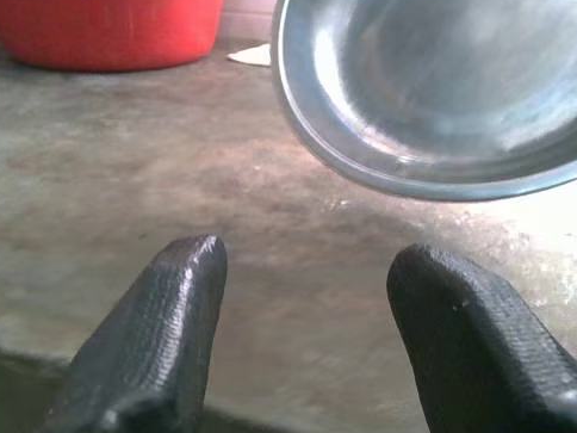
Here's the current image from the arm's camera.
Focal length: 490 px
Which is closer: the spot at (x=137, y=216), the spot at (x=197, y=247)?
Answer:
the spot at (x=197, y=247)
The spot at (x=279, y=19) nearer to the lens than the spot at (x=520, y=141)?
Answer:
no
What is the distance between the camera and the spot at (x=553, y=82)?
Answer:
approximately 19.7 cm
Answer this for the image: the spot at (x=19, y=379) closer to the camera than the spot at (x=149, y=211)?
Answer:
yes
